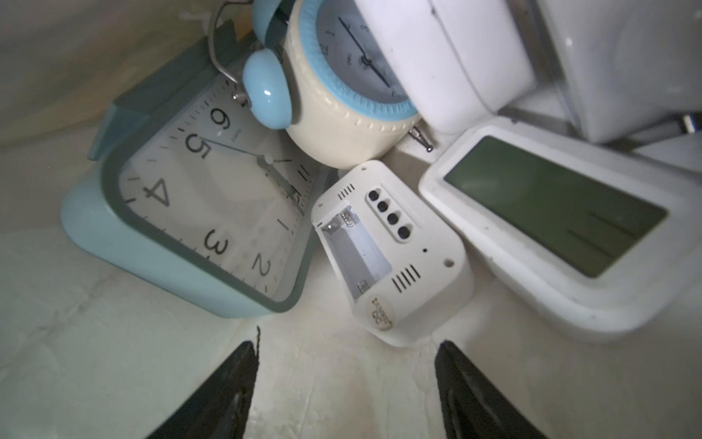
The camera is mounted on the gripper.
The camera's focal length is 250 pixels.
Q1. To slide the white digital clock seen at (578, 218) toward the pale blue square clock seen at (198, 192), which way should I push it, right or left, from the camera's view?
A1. Left.

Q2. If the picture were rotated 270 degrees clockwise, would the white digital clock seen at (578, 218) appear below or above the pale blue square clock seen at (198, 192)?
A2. Above.

